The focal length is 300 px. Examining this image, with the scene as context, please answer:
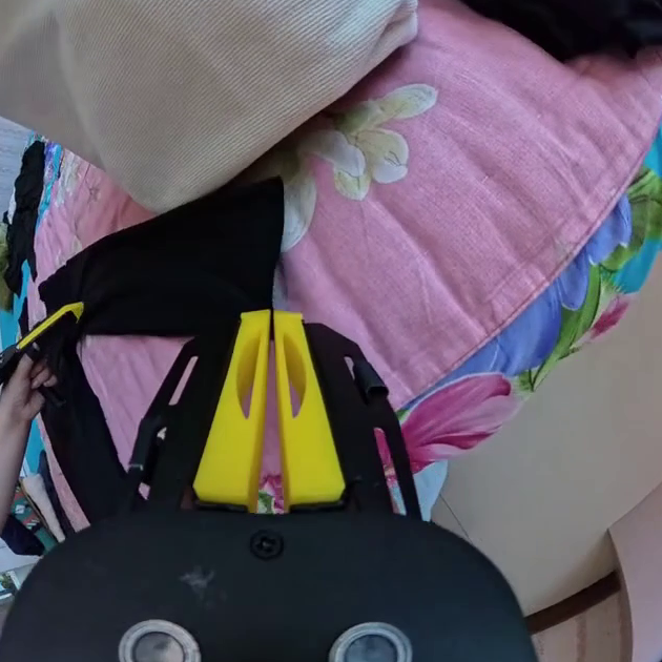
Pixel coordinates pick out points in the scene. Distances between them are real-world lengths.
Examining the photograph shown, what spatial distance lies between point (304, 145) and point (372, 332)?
0.150 metres

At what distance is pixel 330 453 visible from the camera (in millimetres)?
70

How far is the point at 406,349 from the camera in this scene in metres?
0.196

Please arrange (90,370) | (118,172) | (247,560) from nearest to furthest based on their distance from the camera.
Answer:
(247,560)
(118,172)
(90,370)

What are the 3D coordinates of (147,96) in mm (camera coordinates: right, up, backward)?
(-111, 153, -128)

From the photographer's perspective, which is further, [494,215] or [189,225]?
[189,225]

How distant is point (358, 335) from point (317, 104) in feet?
0.496

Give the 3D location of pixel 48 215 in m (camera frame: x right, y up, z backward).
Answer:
(-0.729, 0.304, -0.503)

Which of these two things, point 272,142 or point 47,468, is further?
point 47,468

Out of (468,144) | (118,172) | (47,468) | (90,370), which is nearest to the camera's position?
(468,144)

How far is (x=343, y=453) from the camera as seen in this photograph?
0.070m

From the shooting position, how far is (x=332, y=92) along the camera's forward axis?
0.142 meters

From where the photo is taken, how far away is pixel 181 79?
0.121 m

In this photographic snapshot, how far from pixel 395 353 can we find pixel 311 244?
0.098 meters

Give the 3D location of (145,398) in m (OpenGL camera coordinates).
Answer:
(-0.229, -0.089, -0.317)

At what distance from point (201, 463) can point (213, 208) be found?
0.754 ft

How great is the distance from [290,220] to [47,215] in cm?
82.2

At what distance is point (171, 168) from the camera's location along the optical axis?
18.9cm

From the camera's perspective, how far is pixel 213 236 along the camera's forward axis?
238 millimetres

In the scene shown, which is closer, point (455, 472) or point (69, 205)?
point (69, 205)

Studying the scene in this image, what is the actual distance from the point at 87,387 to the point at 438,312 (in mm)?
571

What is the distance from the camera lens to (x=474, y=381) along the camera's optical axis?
193 mm

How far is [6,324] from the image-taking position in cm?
99.4
